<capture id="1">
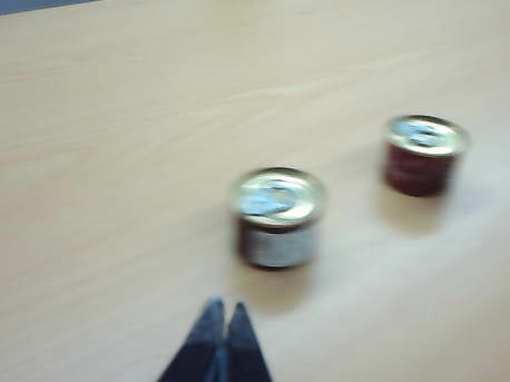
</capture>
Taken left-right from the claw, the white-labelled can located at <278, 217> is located 9 mm right.
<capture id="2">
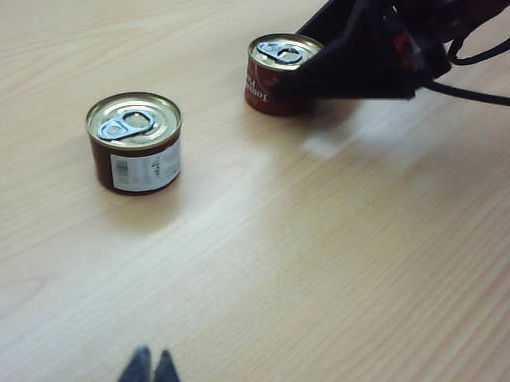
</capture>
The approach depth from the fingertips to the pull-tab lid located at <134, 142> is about 163 mm.
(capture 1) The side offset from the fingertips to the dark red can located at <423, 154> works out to 109 mm right.
